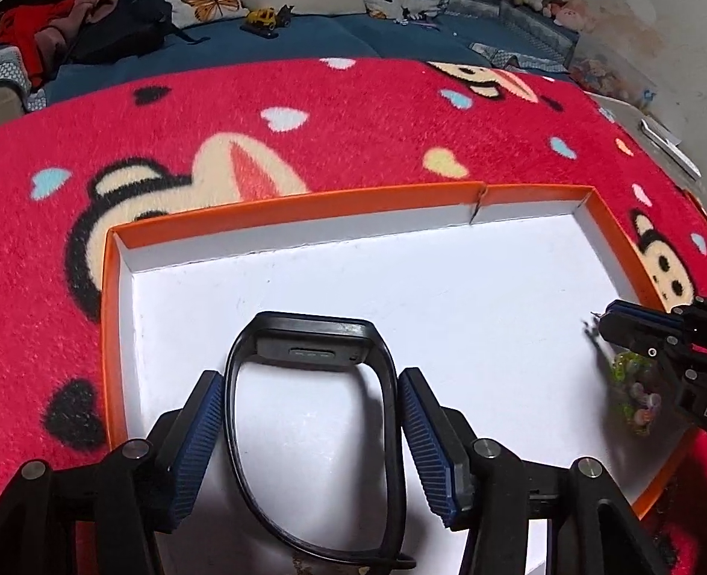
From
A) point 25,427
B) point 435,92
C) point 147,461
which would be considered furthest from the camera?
point 435,92

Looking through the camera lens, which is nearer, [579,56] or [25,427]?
[25,427]

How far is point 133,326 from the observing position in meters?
0.13

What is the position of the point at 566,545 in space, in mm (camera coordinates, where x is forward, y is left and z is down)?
(52, -45, 52)

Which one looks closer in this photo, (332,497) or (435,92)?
(332,497)

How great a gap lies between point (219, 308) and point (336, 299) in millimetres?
50

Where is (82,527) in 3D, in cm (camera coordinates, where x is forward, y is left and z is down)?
(8.9, 9.8, 9.3)

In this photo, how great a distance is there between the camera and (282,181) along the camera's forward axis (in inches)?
7.75

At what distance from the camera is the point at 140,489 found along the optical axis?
0.06 meters

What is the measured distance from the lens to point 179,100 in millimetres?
223

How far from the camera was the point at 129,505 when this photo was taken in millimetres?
52

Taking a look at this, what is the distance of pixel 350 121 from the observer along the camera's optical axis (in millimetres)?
239

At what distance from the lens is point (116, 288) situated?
0.12 metres

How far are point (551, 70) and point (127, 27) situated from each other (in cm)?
169.2

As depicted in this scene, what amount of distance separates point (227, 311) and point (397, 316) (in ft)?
0.24

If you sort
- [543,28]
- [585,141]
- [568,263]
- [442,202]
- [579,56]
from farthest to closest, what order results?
[543,28] > [579,56] > [585,141] > [568,263] > [442,202]

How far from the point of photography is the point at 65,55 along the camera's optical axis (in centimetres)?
70.1

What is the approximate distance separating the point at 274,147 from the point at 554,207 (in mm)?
192

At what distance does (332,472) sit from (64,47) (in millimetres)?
1284

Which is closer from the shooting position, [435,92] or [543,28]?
[435,92]

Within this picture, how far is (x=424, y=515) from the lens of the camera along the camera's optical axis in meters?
0.12

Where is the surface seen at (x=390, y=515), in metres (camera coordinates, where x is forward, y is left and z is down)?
(0.106, -0.014, 0.075)

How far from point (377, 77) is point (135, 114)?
7.91 inches
